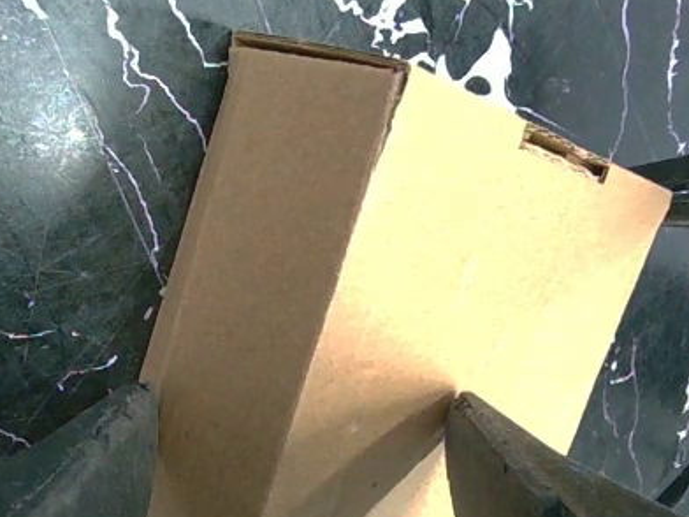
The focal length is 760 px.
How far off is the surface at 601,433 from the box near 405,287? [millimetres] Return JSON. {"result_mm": 212}
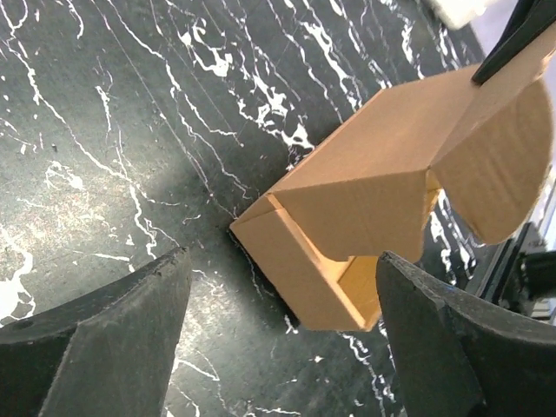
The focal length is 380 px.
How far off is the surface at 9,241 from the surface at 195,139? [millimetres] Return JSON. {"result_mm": 120}
